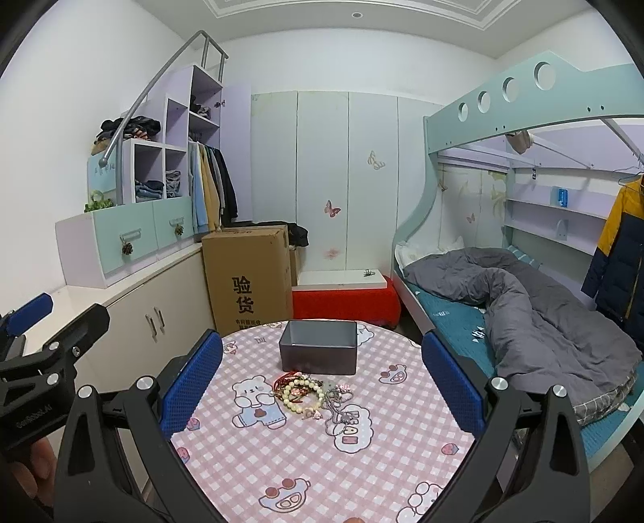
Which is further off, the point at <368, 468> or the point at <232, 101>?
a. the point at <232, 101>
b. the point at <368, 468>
a

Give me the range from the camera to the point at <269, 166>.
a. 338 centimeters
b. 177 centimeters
b

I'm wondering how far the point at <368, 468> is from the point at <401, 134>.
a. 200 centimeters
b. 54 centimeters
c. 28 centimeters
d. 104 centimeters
a

